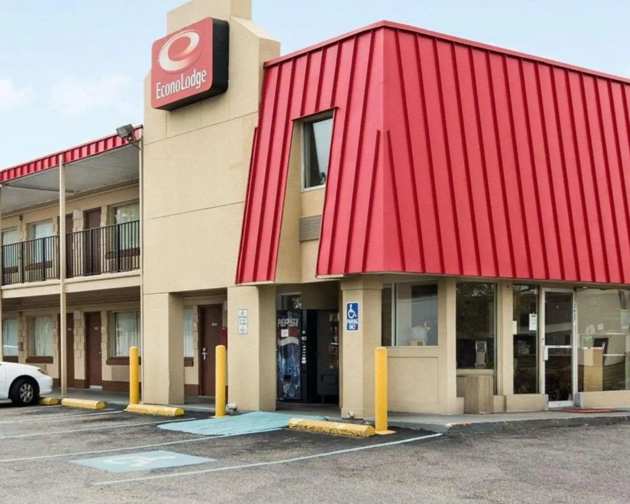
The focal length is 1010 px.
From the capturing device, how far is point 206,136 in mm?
19147

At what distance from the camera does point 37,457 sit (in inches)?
519

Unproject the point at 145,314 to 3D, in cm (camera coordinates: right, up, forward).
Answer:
(-350, -128, 2100)

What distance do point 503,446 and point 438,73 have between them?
19.8 ft

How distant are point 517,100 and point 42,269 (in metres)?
14.3

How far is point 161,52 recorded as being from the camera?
20137mm

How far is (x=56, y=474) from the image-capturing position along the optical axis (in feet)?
38.3

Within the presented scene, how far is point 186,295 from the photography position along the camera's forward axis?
21.9 m

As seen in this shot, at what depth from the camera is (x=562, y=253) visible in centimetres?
1734

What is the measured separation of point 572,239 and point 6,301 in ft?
62.8

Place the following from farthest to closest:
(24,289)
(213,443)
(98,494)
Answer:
(24,289)
(213,443)
(98,494)

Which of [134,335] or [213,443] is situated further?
[134,335]

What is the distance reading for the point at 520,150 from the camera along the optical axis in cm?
1704

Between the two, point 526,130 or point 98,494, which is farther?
point 526,130

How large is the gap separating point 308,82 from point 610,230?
6.14m

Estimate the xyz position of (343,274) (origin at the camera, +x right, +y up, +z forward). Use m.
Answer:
(0.44, -0.35, 15.68)

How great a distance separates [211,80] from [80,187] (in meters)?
9.23

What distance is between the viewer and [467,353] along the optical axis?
54.9 feet

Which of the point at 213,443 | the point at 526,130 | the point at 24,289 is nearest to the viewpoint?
the point at 213,443

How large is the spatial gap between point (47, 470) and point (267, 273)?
5.97 m

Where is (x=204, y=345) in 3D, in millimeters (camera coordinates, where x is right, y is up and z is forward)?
(-2539, -2146, 23404)

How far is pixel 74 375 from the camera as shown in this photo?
28916 millimetres

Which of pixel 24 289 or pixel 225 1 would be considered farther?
pixel 24 289
